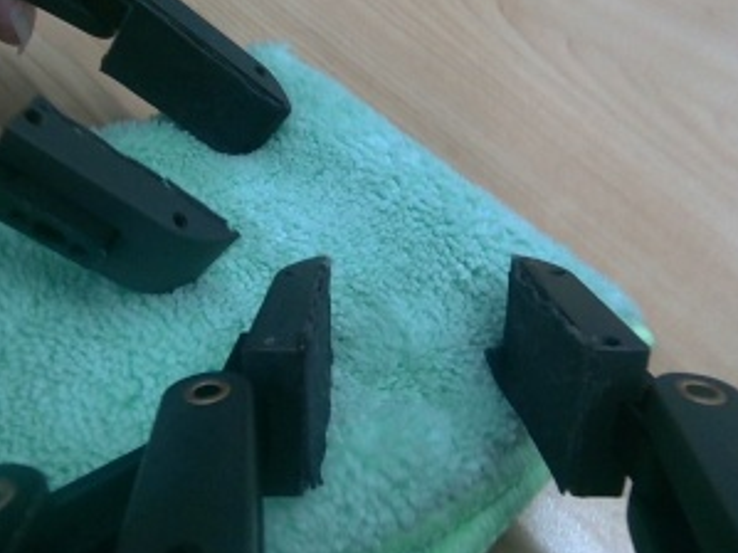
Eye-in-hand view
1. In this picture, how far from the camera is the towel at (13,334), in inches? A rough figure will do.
roughly 4 inches
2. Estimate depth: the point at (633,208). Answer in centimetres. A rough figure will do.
roughly 14 centimetres
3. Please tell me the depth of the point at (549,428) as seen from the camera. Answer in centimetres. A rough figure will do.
roughly 8 centimetres
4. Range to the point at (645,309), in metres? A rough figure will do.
roughly 0.13 metres
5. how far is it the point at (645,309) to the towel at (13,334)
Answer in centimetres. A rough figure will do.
roughly 13 centimetres
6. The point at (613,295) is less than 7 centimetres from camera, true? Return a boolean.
false
